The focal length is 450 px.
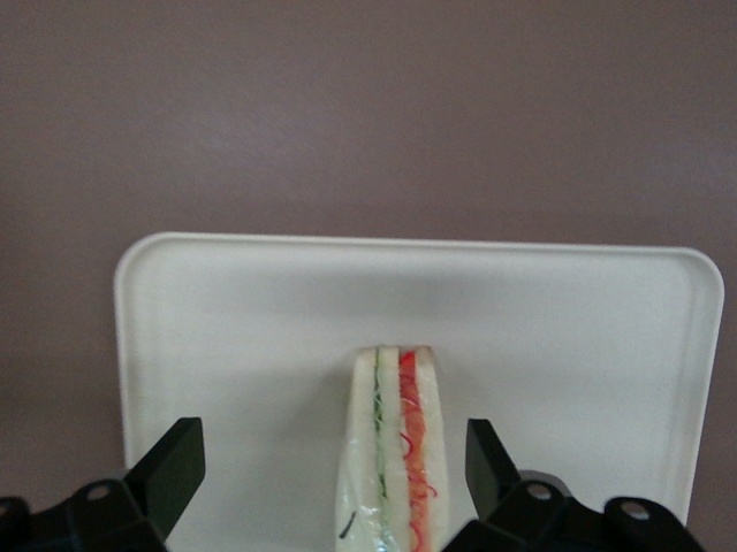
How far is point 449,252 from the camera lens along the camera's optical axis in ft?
0.913

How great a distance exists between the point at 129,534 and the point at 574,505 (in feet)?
0.314

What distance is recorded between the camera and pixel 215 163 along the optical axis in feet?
0.855

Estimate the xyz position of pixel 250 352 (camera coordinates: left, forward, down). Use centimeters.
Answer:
(7.5, 27.8, 4.4)

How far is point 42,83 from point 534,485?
30.7cm

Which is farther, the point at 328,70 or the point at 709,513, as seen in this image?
the point at 709,513

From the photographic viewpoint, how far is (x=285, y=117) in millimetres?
260

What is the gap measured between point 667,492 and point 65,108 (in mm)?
458

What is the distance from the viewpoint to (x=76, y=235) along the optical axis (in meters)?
0.261

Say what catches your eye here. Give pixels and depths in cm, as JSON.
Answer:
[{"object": "sandwich", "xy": [394, 450], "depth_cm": 24.7}]

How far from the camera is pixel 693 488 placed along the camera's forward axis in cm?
31.4

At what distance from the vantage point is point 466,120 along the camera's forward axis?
267 millimetres

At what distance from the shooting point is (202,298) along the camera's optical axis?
27.0 cm

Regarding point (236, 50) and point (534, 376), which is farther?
point (534, 376)

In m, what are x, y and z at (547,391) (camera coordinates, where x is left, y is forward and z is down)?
(-0.118, 0.298, 0.073)

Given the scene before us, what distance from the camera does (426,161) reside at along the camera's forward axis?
0.885ft

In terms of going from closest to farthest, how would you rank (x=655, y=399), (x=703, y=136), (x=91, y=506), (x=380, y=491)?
(x=91, y=506) < (x=380, y=491) < (x=703, y=136) < (x=655, y=399)

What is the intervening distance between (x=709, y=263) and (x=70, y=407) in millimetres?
417
